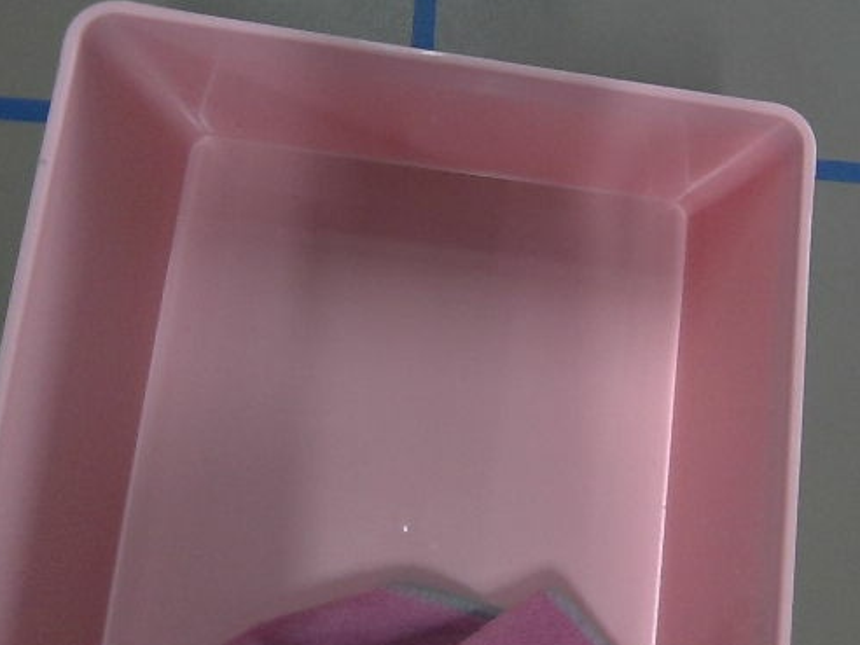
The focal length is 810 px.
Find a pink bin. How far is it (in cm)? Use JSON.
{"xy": [743, 315], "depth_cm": 30.7}
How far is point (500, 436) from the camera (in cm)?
34.9
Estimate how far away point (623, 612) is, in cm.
34.6
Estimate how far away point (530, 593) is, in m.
0.342
